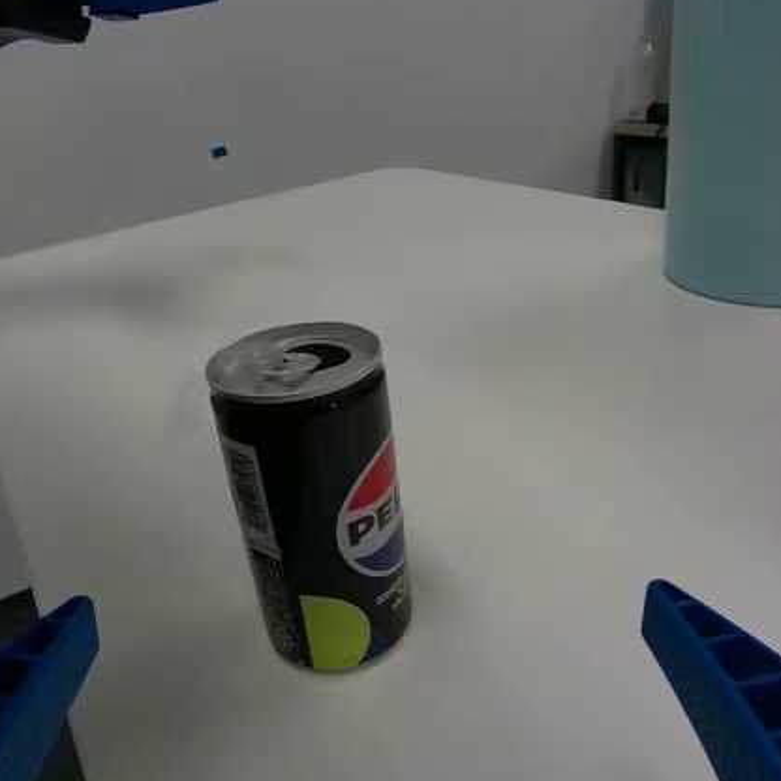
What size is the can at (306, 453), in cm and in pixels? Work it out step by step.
Physical size ≈ 11.2 cm
Edge pixels: (289, 325), (335, 670)
Apparent size = √((335 − 289)² + (670 − 325)²) = 348 px
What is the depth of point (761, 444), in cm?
33.0
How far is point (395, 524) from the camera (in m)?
0.231
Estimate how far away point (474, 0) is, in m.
1.566
